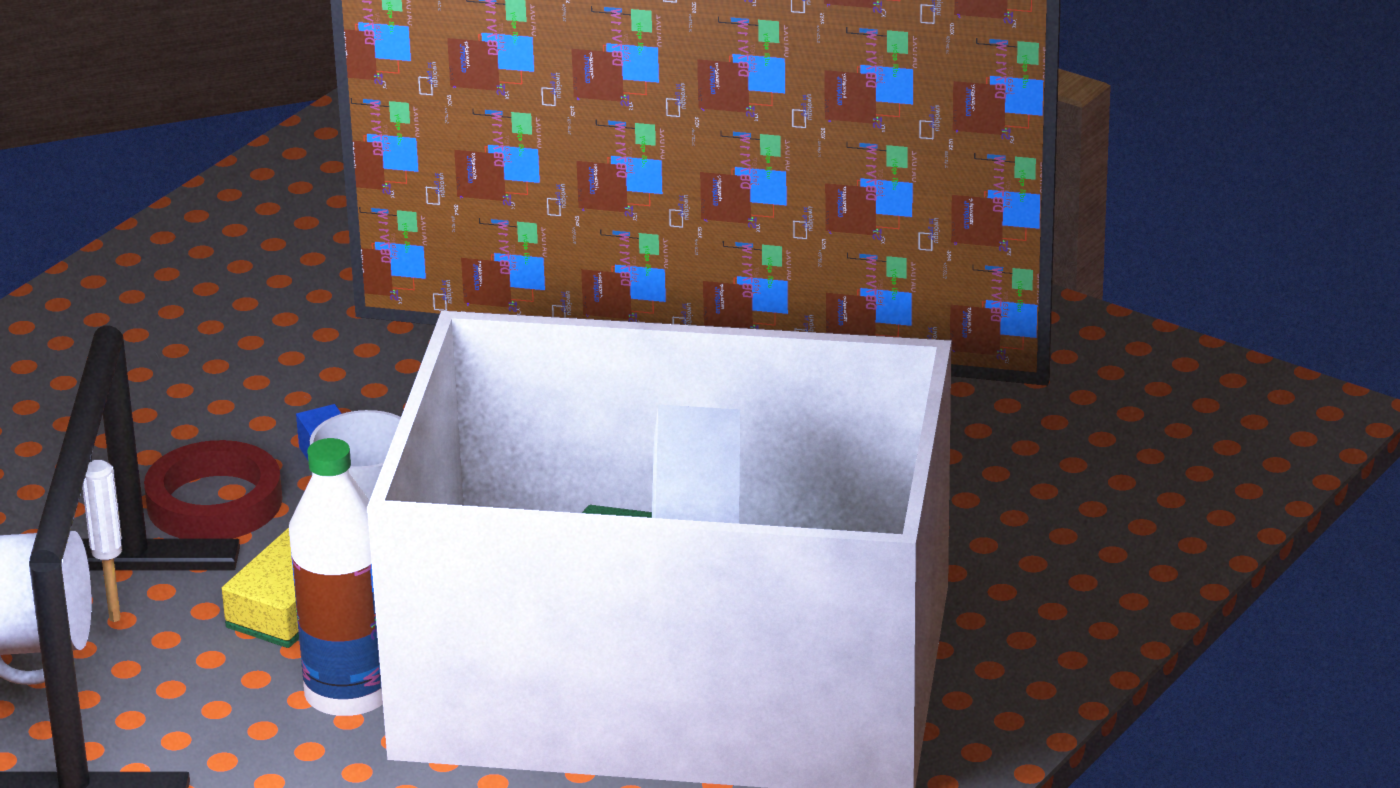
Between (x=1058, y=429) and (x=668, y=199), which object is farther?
(x=1058, y=429)

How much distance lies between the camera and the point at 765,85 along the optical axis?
301.8cm

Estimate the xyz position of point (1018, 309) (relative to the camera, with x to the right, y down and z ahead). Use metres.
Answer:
(0.239, -0.063, 3.075)

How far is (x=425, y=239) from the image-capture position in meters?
3.157

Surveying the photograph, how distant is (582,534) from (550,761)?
0.202m

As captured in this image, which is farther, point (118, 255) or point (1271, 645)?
point (1271, 645)

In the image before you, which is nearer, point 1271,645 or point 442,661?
point 442,661

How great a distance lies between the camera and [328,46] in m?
5.559

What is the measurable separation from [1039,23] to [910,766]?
0.540 meters

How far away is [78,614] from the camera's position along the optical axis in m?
2.910

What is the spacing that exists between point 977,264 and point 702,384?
0.226m

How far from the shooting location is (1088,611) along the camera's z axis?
10.114 ft

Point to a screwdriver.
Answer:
(103,526)

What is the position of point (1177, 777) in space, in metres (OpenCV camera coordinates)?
(0.502, 0.403, 4.310)

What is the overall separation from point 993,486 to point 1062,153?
1.084 meters

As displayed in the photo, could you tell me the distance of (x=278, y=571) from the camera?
3.084 m

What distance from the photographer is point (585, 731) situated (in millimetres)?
2909

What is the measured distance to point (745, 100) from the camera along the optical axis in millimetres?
3028
